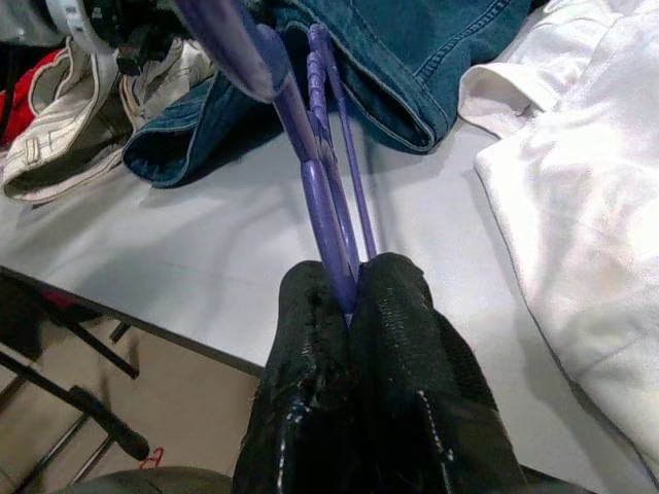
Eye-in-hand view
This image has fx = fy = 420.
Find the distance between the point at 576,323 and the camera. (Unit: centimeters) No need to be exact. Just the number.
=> 15
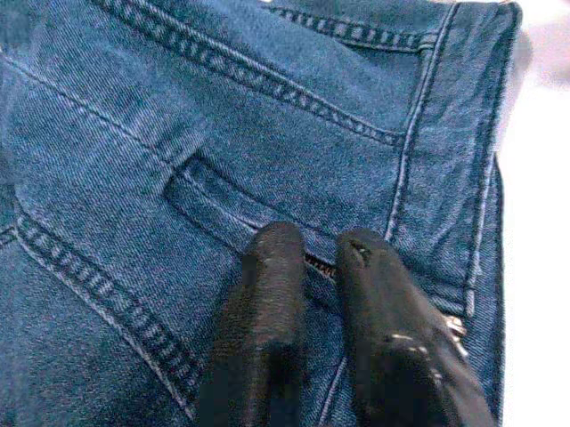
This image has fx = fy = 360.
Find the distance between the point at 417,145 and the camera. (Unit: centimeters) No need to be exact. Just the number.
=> 13
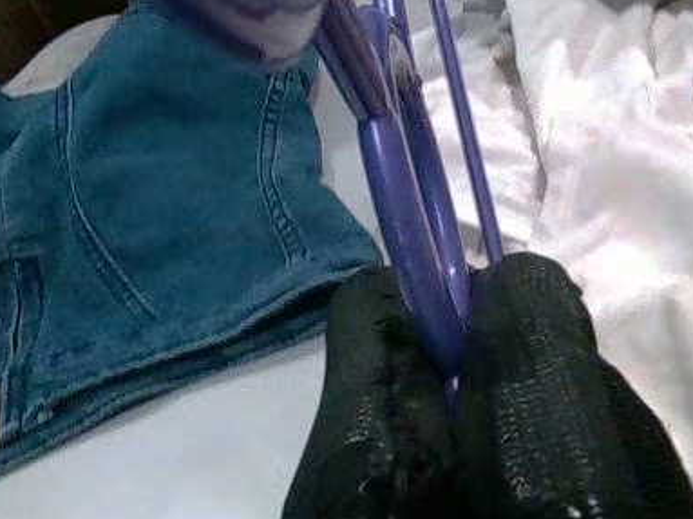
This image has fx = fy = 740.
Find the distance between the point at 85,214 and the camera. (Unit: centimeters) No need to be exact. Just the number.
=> 34
